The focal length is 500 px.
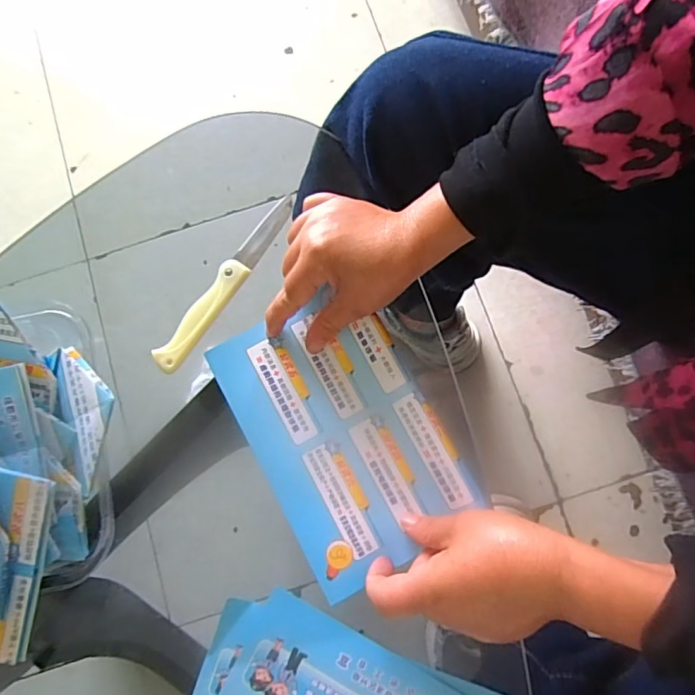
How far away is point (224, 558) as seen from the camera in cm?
75.5

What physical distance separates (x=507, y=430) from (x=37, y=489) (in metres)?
0.639

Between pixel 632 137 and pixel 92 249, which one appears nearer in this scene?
pixel 632 137

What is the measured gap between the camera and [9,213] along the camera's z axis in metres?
0.894

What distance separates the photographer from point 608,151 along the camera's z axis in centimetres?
29.3

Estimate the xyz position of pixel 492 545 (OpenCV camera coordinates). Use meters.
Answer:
(0.086, 0.117, 0.299)

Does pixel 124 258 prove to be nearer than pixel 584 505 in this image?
No

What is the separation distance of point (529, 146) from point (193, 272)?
65.3 cm

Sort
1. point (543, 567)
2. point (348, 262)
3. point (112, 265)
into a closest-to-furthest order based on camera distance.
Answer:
1. point (543, 567)
2. point (348, 262)
3. point (112, 265)

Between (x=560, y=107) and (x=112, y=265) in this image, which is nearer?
(x=560, y=107)

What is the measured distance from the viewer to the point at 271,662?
356 millimetres

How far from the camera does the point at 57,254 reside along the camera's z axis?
0.855m

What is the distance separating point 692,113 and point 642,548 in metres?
0.651

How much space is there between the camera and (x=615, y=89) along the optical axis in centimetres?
27.9

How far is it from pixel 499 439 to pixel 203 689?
0.548 metres

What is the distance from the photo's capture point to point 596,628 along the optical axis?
0.285 metres

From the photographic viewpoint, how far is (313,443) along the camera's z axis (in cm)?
38.4

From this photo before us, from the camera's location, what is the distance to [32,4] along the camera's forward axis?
98.2 centimetres

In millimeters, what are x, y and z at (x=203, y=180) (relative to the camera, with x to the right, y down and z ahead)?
(-249, -290, 874)

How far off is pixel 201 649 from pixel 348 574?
0.482 metres

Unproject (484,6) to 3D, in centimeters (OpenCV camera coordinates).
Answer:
(18.1, -44.8, 66.4)

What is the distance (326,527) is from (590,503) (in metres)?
0.544

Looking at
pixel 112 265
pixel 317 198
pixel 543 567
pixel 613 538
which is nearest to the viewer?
pixel 543 567
